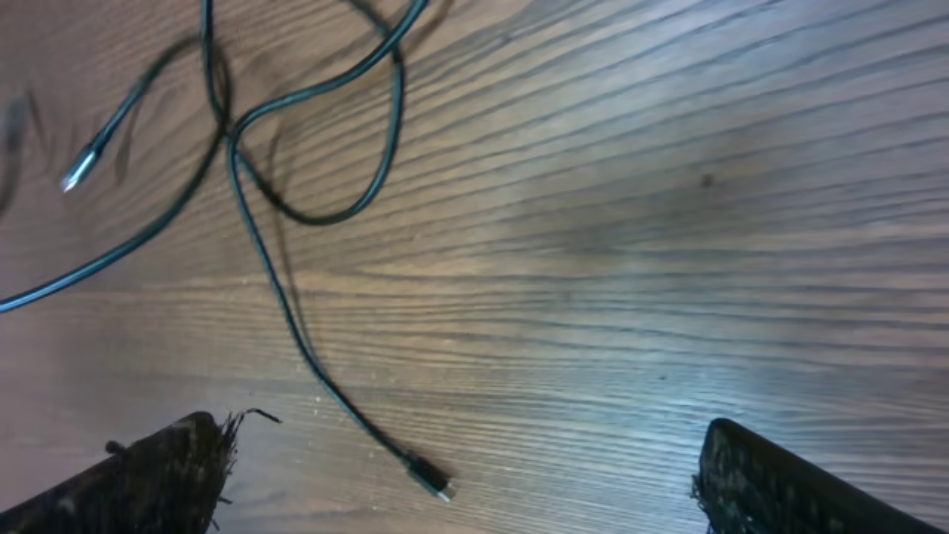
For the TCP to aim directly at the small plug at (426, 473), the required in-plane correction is 3 cm left and 15 cm down.
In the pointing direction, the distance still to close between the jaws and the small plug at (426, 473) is 13 cm.
